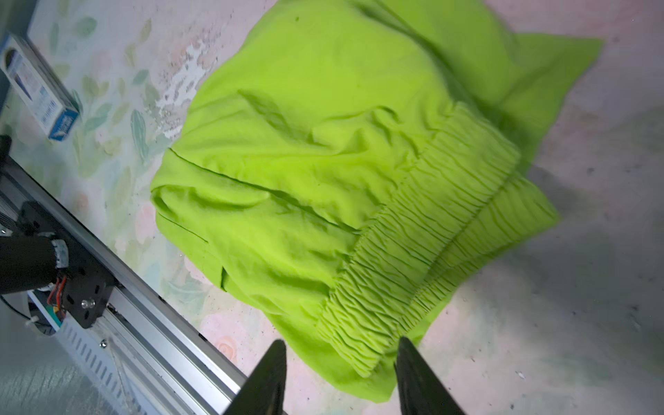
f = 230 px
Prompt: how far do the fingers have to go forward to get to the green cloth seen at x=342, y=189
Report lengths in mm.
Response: roughly 87 mm

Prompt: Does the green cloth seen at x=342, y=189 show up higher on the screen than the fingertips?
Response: yes

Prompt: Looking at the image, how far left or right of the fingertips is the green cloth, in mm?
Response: 6 mm to the right

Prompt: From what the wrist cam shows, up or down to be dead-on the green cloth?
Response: up

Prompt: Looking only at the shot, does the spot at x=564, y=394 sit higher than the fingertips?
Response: no

